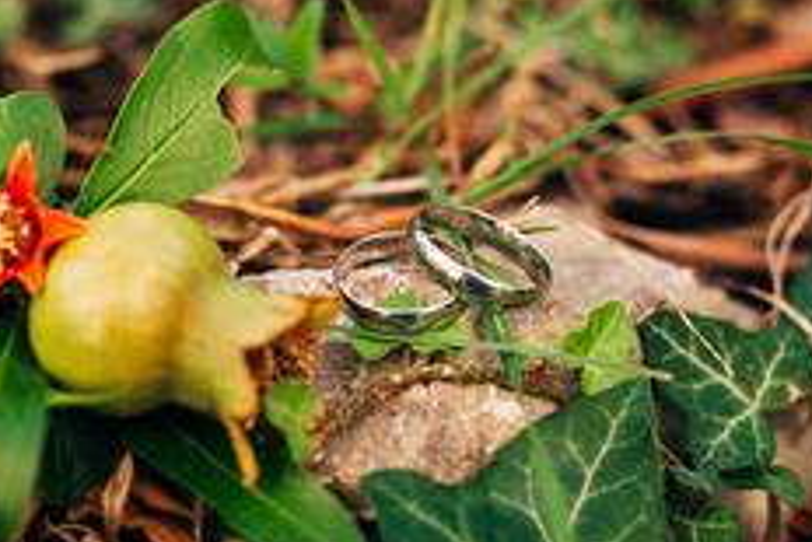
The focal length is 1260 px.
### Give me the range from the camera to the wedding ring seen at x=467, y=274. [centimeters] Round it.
Close to 20 cm.

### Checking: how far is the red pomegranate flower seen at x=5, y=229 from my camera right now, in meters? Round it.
Maybe 0.17 m.

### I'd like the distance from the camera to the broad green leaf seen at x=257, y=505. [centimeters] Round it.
17 cm, roughly.

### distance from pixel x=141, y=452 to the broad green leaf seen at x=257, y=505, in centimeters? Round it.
Looks like 2 cm.

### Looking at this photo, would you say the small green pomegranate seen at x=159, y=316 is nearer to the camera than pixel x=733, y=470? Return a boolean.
true

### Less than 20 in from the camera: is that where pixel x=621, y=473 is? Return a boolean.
true

